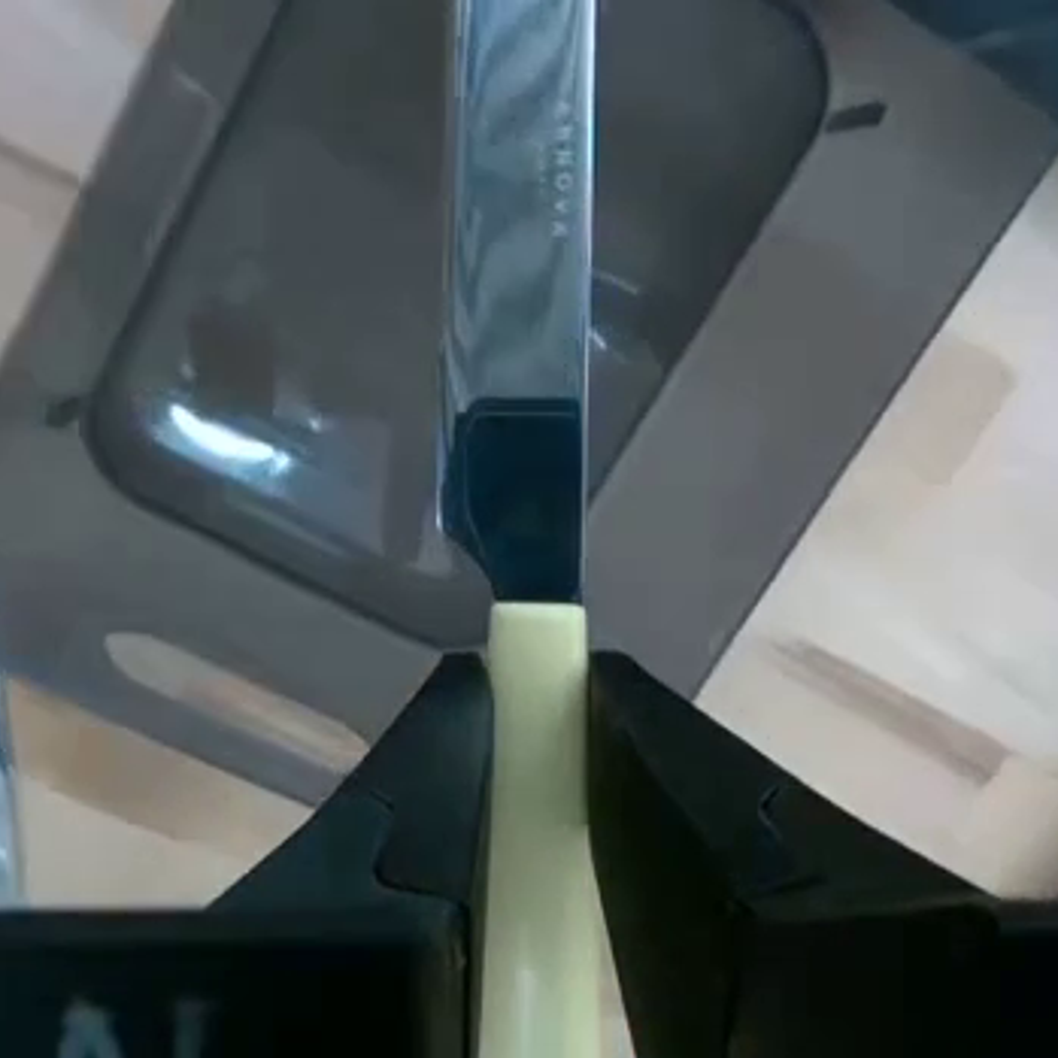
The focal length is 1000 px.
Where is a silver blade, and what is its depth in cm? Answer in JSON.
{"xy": [489, 319], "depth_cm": 10.6}
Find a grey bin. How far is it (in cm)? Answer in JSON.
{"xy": [174, 483], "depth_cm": 24.4}
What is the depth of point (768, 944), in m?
0.060
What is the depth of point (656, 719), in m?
0.088
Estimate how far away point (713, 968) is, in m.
0.069
